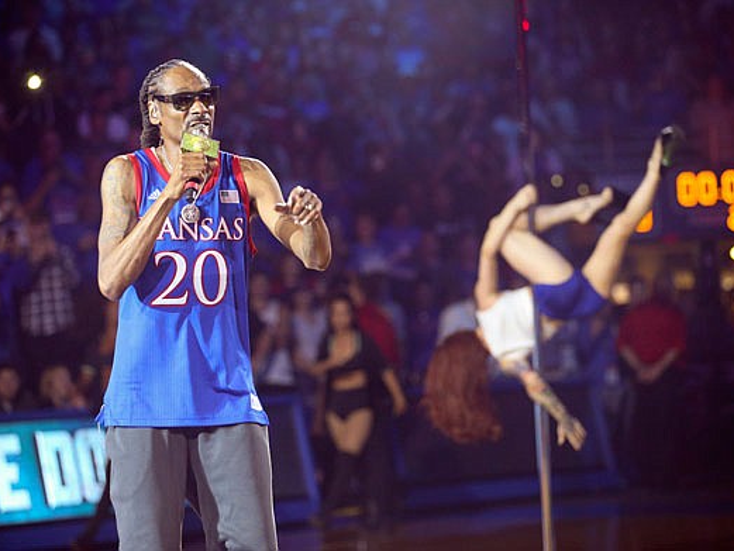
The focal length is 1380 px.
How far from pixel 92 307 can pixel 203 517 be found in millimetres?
7225

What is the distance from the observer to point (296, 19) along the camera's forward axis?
15280mm

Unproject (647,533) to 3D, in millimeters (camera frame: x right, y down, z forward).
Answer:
(1897, 1745, 9347)

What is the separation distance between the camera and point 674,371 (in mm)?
12020

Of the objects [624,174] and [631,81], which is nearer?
[624,174]

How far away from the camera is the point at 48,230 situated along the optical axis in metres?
10.9

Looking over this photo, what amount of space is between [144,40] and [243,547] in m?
10.8

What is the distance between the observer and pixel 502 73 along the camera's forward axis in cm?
1617

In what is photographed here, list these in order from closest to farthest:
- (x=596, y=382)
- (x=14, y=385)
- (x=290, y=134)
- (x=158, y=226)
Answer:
1. (x=158, y=226)
2. (x=14, y=385)
3. (x=596, y=382)
4. (x=290, y=134)

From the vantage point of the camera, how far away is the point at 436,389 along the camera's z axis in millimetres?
10962

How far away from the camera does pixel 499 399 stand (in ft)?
37.2

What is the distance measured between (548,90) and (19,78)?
6.10 meters

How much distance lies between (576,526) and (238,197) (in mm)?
6387

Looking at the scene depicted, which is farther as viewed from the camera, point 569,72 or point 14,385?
point 569,72

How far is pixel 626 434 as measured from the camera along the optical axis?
12.1 m

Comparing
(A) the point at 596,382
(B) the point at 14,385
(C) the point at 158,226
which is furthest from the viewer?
(A) the point at 596,382

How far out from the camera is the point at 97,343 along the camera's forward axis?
1063cm

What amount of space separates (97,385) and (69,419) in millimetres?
721

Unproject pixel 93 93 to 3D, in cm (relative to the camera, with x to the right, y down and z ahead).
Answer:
(-254, -169, 1284)

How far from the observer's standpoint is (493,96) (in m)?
15.7

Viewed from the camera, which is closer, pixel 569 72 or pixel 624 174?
pixel 624 174

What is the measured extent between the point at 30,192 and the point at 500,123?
555 cm

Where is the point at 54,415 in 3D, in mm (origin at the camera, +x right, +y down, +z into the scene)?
(-2161, 964, 9536)
